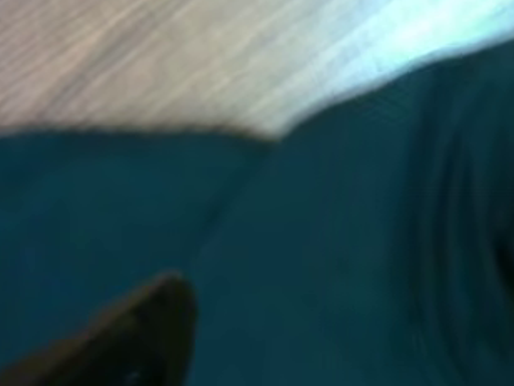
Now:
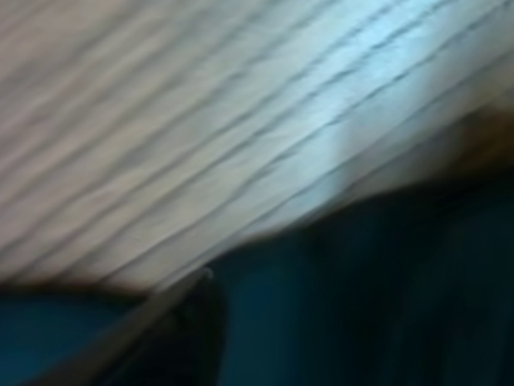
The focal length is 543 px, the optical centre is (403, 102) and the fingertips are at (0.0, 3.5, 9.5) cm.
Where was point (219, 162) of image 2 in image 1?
[323, 46]
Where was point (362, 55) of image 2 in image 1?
out of view
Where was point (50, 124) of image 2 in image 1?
[205, 15]
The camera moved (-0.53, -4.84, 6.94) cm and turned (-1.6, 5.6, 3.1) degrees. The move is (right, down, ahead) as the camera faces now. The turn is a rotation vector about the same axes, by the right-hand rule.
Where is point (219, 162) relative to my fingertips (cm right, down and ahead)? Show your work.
In image 1: (323, 46)
Lens distortion: small
With the camera's turn undone = (323, 46) rotated by (1.6, -5.6, -3.1) degrees = (264, 35)
Disparity in y = 35 - 162 = -127 px
Pixels from centre = 35 - 102 = -67 px
Depth = (focal length × move down - pixels from centre × move ahead) / disparity = (543 × (-4.84) - (-67) × 6.94) / (-127) = (-2628.12 - (-464.98)) / (-127) = -2163.14 / (-127) = 17.0 cm
Right of the camera = (x - centre x) × depth / focal length = (219 - 403) × 17.0 / 543 = -5.8 cm
Down from the camera = (y - centre y) × depth / focal length = (162 - 102) × 17.0 / 543 = 1.9 cm
Offset = (right, down, depth) - fingertips = (-5.8, 1.9, 17.0) - (0.0, 3.5, 9.5) = (-5.8, -1.6, 7.5) cm
Would the fingertips close on that exact spot? no
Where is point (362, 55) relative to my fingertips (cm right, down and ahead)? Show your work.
In image 1: out of view, so can't triangulate
Depth ≈ 16.3 cm
Right of the camera = (x - centre x) × depth / focal length = (362 - 403) × 16.3 / 543 = -1.2 cm
Down from the camera = (y - centre y) × depth / focal length = (55 - 102) × 16.3 / 543 = -1.4 cm
Offset = (right, down, depth) - fingertips = (-1.2, -1.4, 16.3) - (0.0, 3.5, 9.5) = (-1.2, -4.9, 6.8) cm
Would the fingertips close on that exact spot? no
